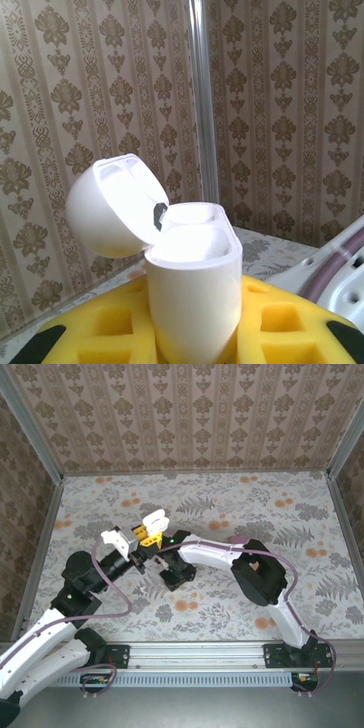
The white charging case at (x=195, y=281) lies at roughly 5.8 cm from the camera.
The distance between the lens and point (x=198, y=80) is 89.8 cm.
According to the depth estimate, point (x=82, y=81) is 65.3 cm from the camera.
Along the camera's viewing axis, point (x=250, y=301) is 7.3 cm out.
